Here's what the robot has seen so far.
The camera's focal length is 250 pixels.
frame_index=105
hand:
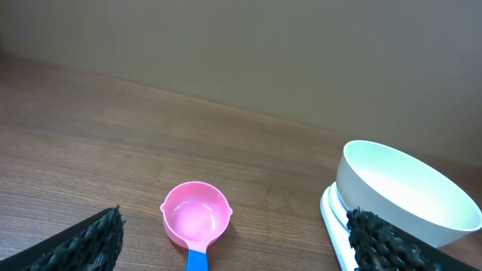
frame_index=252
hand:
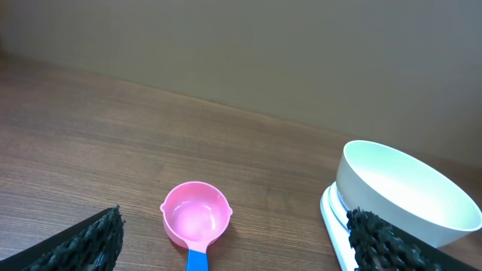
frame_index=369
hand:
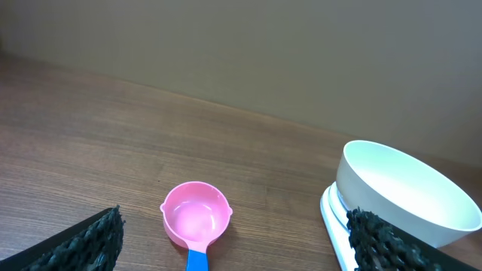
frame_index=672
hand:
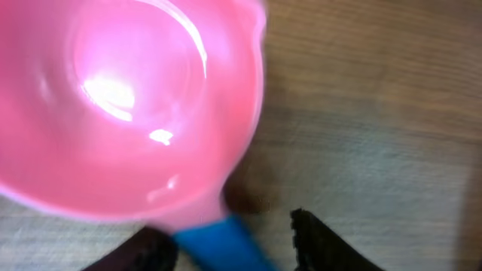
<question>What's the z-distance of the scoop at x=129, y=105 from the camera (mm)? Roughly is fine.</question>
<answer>85 mm</answer>
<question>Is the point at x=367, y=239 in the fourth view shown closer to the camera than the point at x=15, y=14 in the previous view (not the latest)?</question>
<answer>Yes</answer>
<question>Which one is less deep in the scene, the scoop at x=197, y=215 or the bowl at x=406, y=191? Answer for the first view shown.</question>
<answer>The scoop</answer>
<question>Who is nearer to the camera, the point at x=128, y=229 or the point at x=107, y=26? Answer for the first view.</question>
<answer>The point at x=128, y=229</answer>
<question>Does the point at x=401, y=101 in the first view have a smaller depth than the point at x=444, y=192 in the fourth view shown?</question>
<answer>No</answer>
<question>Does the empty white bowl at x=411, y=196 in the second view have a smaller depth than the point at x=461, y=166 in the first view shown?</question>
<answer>Yes</answer>
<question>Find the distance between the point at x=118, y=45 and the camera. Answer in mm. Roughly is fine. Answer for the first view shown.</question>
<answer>558 mm</answer>
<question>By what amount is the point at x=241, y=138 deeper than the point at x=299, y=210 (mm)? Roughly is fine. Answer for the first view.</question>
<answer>135 mm</answer>
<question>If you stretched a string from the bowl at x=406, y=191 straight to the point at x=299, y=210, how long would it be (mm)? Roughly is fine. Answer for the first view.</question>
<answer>167 mm</answer>
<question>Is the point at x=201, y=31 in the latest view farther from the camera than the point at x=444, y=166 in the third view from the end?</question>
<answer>No</answer>
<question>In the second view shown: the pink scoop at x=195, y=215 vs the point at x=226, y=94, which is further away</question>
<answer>The point at x=226, y=94</answer>
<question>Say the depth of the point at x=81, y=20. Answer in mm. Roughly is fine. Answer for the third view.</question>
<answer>533 mm</answer>
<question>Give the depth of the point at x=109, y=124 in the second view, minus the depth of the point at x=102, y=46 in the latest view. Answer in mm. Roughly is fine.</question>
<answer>343 mm</answer>
